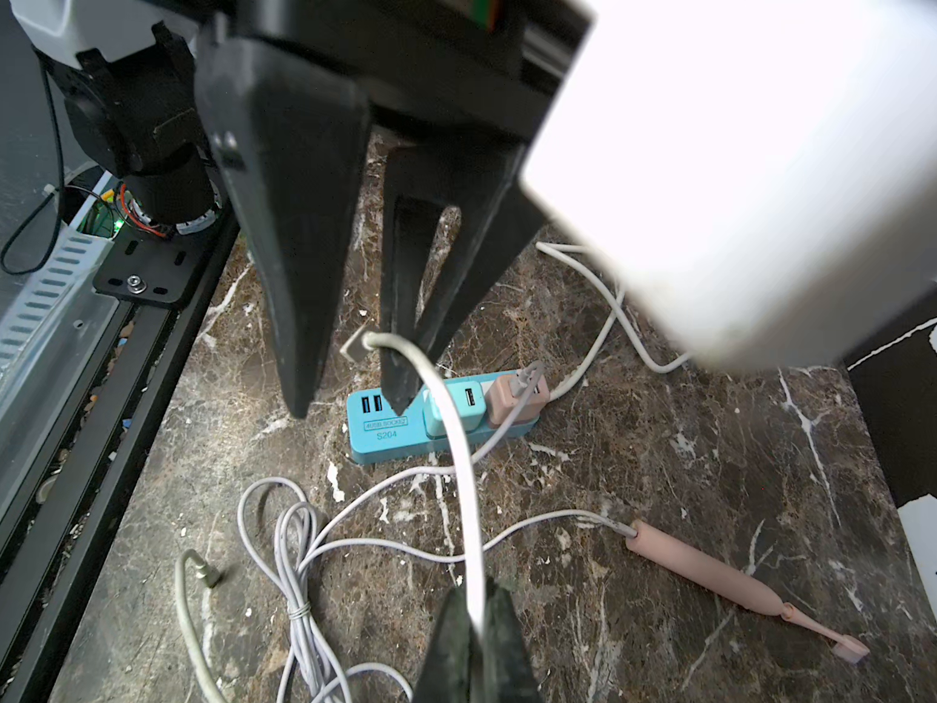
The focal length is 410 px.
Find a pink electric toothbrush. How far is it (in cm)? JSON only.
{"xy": [654, 543], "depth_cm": 33.8}
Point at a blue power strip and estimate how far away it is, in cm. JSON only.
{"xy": [387, 435], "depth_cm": 31.6}
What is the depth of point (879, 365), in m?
0.491
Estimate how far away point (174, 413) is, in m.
0.320
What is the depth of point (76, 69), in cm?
25.0
